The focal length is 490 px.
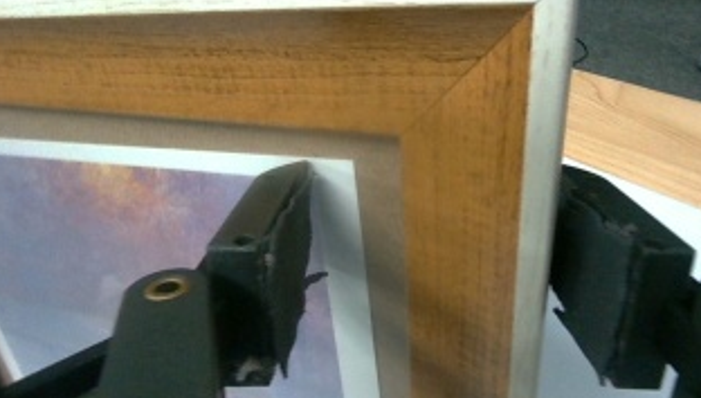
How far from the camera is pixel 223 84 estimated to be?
0.301 ft

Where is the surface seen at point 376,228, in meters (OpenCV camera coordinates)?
(0.005, 0.005, 0.091)

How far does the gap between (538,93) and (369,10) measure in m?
0.03

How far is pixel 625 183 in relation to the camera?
0.827 ft

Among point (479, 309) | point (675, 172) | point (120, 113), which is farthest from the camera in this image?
point (675, 172)

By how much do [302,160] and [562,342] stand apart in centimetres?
17.2

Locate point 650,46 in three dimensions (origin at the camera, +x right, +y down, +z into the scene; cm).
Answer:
(77.8, -39.6, 120.3)

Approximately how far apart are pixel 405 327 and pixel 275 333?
1.23 inches

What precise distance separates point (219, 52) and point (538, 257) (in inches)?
2.59

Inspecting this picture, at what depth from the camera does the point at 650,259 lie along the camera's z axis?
6.7 centimetres

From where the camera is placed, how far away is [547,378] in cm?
20.4

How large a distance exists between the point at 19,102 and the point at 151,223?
1.74 inches

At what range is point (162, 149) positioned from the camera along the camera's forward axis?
10.7 centimetres

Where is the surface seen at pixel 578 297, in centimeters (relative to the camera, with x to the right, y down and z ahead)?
(3.9, 1.7, 8.1)

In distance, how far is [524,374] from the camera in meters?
0.09

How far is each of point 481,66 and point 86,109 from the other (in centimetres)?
8.8

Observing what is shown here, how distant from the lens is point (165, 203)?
115 mm

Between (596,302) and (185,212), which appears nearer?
(596,302)

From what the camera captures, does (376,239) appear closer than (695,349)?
No

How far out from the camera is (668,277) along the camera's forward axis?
67 mm

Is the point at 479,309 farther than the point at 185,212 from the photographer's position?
No

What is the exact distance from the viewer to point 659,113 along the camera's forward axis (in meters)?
0.30

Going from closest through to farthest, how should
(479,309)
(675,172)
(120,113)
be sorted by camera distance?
(479,309) → (120,113) → (675,172)
